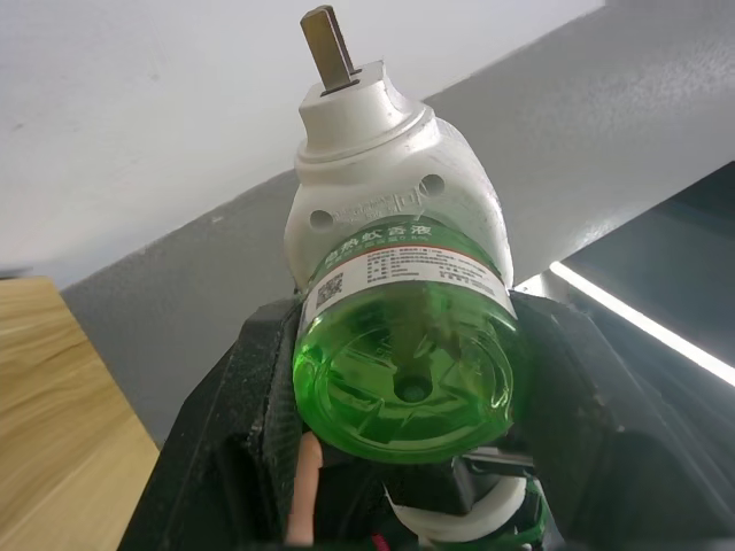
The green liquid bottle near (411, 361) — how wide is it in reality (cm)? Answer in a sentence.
From the image, the width of the green liquid bottle near (411, 361) is estimated at 3.7 cm.
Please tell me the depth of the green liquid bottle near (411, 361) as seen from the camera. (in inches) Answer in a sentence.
Relative to the camera, the green liquid bottle near (411, 361) sits at a depth of 3.0 in.
